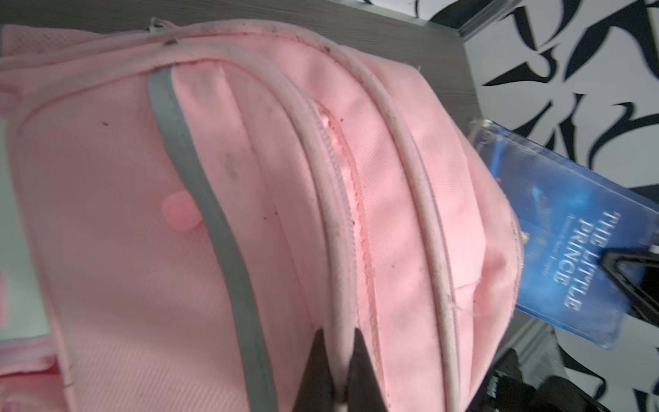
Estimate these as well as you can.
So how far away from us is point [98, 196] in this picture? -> 0.102 m.
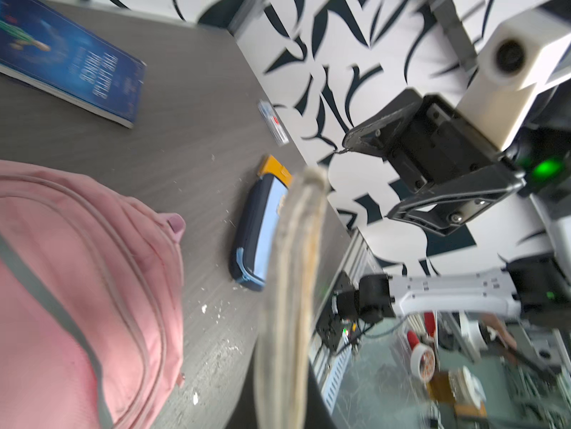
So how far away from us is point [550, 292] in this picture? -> 0.381 m.
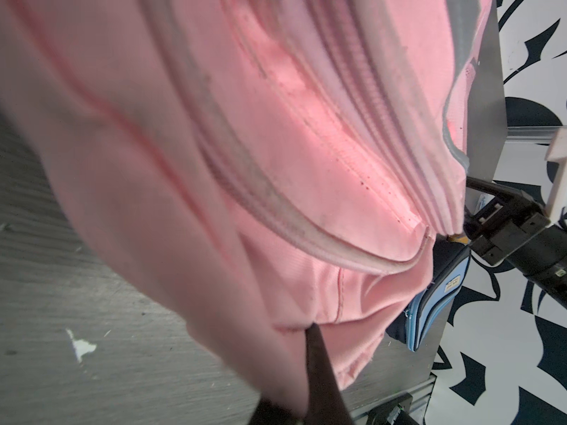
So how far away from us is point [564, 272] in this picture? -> 0.222 m.
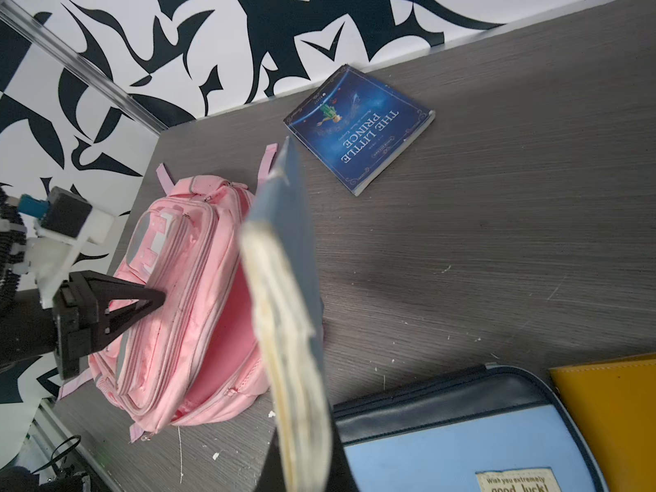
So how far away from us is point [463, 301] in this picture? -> 0.298 m.
